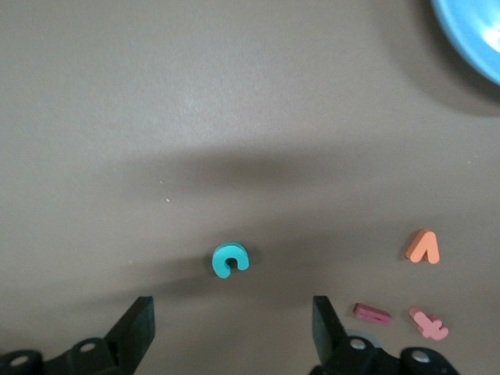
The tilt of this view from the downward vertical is 10°.
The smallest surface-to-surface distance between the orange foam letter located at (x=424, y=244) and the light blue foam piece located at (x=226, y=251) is 11.5 cm.
